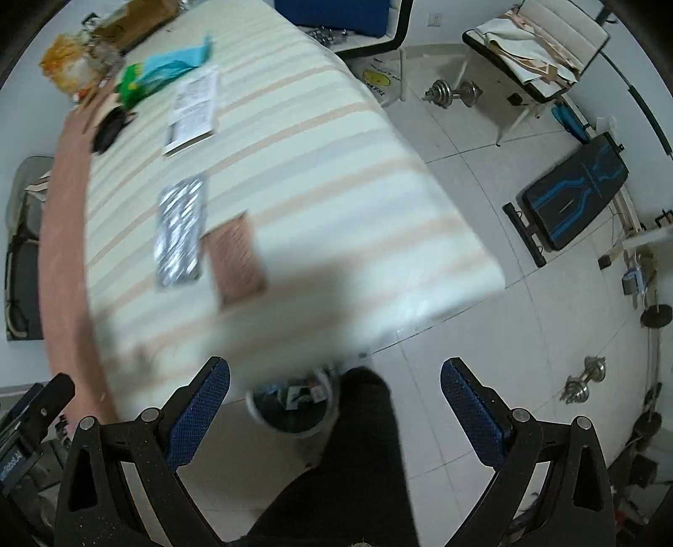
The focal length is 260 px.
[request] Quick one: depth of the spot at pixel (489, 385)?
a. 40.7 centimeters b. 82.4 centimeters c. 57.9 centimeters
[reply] b
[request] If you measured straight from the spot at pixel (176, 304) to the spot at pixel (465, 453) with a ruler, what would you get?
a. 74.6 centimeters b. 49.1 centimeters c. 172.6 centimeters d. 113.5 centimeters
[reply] d
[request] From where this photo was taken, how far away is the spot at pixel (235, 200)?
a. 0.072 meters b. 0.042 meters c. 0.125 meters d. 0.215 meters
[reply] d
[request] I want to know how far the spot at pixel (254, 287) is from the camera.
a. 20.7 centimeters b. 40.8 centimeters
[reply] a
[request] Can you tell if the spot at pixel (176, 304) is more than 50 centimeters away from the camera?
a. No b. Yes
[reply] a
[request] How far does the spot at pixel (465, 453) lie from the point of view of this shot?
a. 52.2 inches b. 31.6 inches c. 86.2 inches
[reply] b
